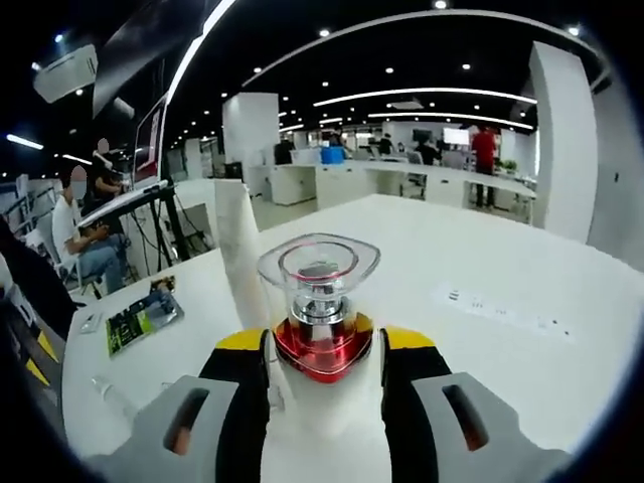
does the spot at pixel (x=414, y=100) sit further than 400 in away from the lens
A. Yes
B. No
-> B. No
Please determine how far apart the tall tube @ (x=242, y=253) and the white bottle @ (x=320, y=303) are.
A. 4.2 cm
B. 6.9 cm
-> B. 6.9 cm
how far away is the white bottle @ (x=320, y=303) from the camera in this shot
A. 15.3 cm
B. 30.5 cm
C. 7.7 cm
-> C. 7.7 cm
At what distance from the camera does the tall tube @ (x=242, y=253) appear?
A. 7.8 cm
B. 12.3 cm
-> B. 12.3 cm
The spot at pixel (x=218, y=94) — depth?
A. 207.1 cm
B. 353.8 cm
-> B. 353.8 cm
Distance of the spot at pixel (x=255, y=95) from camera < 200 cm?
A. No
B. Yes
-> A. No
